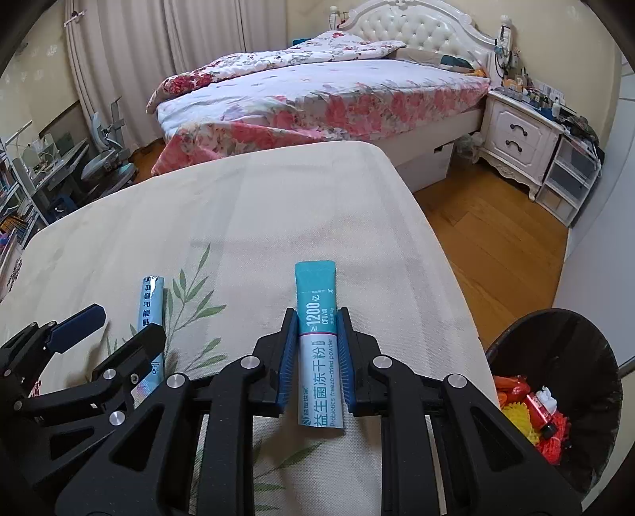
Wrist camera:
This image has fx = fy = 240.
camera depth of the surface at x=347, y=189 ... 19.6cm
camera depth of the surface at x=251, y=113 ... 45.1cm
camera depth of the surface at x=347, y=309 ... 13.0cm
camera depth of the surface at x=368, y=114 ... 63.7cm
